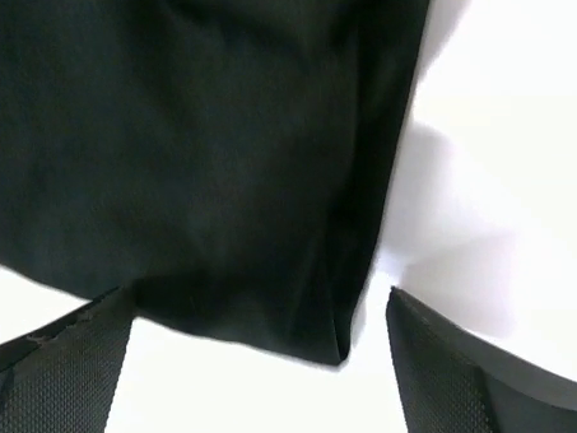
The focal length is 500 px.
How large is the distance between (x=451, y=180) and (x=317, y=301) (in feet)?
0.17

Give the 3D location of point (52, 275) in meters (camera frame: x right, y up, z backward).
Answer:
(-0.082, -0.021, -0.170)

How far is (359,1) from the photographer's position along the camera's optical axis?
0.11 metres

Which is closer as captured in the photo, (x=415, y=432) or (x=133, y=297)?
(x=415, y=432)

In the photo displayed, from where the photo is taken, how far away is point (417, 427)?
0.12m

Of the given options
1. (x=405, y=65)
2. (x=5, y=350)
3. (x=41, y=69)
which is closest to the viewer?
(x=5, y=350)

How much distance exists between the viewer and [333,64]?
0.12m

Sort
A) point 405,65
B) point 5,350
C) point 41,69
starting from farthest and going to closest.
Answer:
point 41,69 > point 405,65 > point 5,350

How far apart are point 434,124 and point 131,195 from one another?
88mm

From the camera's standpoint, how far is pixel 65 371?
102mm

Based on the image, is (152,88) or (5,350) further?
(152,88)

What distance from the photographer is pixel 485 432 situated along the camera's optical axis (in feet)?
0.26

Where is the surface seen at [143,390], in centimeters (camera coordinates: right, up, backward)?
(-6.3, -7.5, -21.1)

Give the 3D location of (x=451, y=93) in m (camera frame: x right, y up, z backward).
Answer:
(0.041, 0.031, -0.127)

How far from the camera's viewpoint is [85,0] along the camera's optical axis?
12.6cm

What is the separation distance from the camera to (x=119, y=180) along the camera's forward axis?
0.483 feet

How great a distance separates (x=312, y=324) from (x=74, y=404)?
0.07 meters

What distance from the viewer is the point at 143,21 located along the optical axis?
126mm

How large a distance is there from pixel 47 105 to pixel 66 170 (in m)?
0.02

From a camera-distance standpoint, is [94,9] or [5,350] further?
[94,9]

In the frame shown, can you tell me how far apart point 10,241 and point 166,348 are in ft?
0.23

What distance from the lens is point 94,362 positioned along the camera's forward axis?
0.12 m

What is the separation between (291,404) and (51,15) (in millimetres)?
145
